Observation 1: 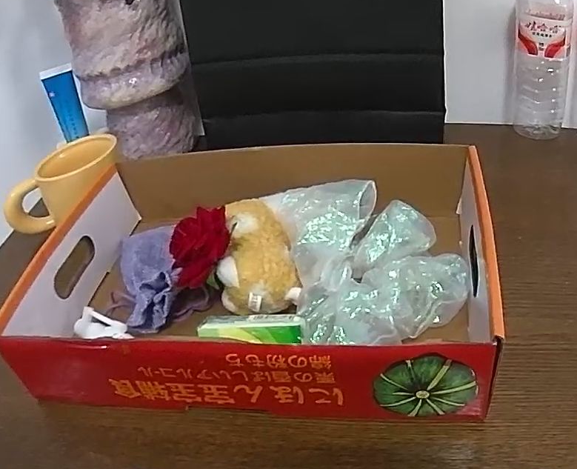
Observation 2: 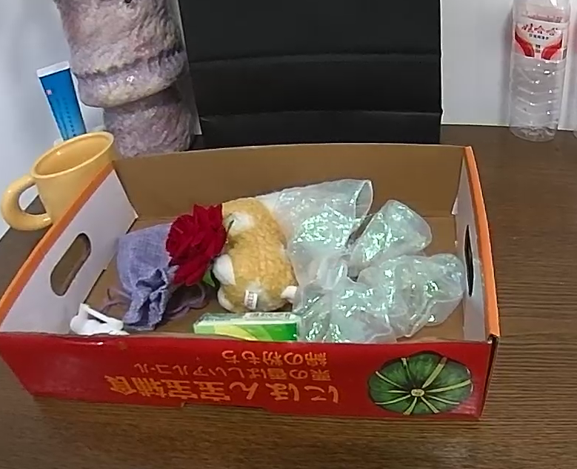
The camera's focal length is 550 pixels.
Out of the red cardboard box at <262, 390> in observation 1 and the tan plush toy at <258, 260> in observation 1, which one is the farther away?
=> the tan plush toy
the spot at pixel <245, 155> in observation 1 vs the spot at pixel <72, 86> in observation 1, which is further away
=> the spot at pixel <72, 86> in observation 1
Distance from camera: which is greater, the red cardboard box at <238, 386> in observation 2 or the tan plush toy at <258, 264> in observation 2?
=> the tan plush toy
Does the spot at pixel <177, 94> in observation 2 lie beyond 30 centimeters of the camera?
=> yes
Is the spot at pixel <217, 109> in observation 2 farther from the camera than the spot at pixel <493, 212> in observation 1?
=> yes
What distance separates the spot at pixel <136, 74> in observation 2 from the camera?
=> 58.0 centimeters
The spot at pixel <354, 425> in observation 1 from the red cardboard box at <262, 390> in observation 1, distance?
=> 6.0 centimeters
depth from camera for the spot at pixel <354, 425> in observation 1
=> 31.7 centimeters
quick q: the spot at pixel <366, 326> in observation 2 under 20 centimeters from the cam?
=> no
